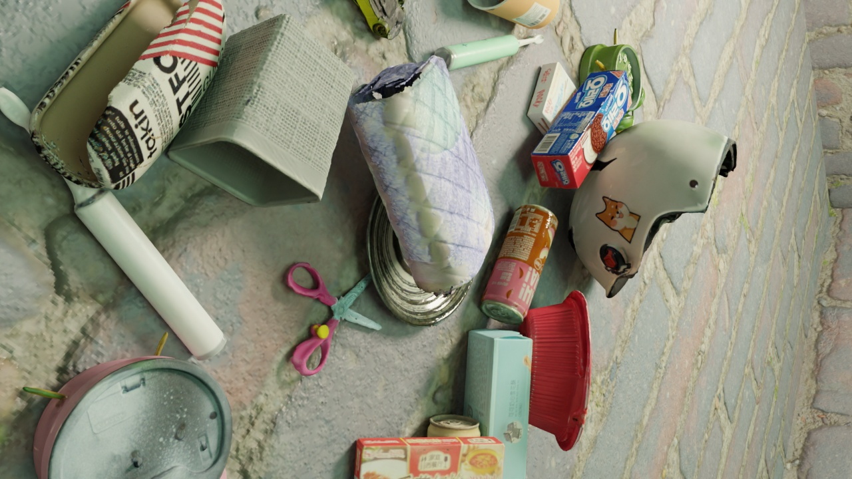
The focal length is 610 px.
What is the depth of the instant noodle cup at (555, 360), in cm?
74.8
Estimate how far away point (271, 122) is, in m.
0.418
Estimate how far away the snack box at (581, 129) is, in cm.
82.6
